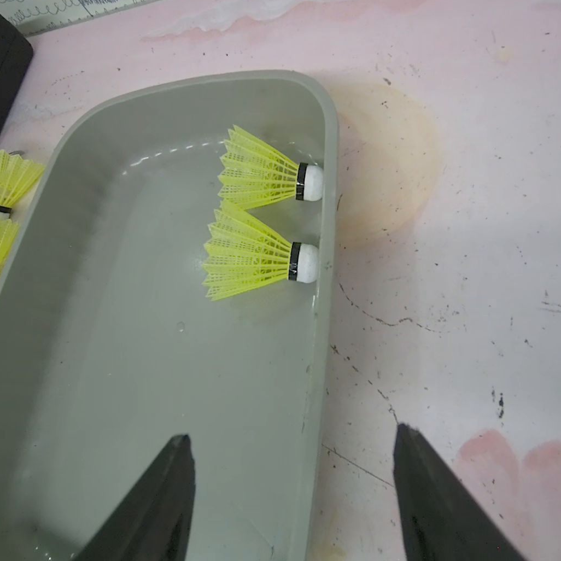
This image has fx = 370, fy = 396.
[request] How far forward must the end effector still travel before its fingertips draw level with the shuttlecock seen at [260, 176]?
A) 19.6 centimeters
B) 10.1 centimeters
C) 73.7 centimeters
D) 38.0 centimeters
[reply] A
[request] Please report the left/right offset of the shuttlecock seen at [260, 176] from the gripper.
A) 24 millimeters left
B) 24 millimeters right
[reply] A
